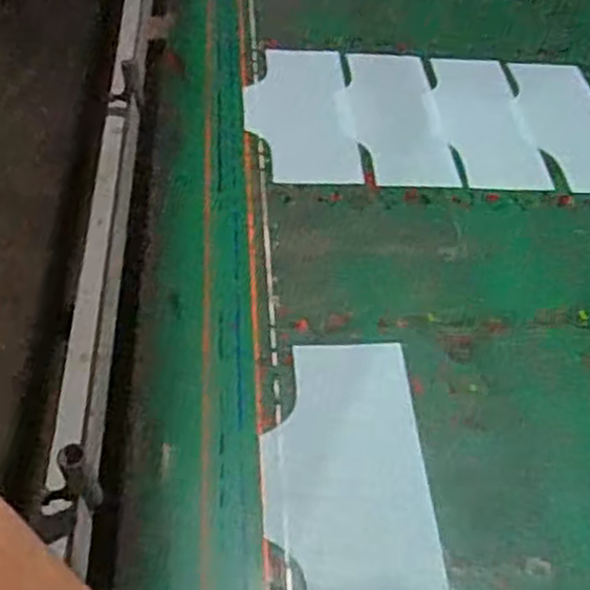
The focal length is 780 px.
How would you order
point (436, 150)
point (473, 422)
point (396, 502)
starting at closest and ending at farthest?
point (396, 502), point (473, 422), point (436, 150)

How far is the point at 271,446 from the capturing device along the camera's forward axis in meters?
0.669

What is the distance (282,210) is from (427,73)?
355 millimetres

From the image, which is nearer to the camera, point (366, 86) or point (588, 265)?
point (588, 265)

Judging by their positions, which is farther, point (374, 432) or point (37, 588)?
point (374, 432)

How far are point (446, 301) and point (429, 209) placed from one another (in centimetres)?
14.6

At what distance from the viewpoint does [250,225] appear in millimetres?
849

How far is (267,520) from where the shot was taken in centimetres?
62.1

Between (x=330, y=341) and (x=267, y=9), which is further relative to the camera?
(x=267, y=9)

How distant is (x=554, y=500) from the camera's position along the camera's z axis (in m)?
0.650

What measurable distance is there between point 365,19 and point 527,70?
1.000 ft

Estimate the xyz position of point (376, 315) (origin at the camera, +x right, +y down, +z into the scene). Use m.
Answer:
(0.080, 0.021, 0.767)

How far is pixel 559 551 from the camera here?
0.616 m

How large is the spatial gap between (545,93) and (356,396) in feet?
1.949

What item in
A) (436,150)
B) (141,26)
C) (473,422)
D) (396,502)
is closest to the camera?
(396,502)

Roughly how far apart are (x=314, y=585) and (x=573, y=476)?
9.65 inches

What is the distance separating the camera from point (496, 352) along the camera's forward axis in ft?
2.446

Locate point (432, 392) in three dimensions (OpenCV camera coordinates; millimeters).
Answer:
(125, 89, 711)

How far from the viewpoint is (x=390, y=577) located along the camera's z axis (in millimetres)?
587

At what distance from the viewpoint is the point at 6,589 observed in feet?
1.311

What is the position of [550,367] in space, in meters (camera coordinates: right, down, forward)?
(0.245, 0.069, 0.739)

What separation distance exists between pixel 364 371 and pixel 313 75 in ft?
1.724

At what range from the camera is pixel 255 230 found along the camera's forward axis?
850 mm
